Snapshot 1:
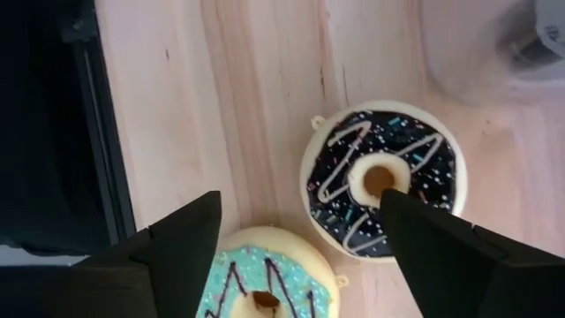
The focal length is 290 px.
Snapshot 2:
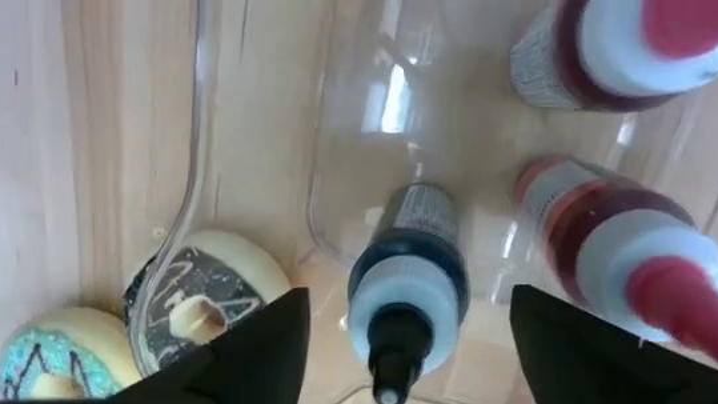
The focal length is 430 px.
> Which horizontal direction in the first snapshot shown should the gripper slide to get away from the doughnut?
Left
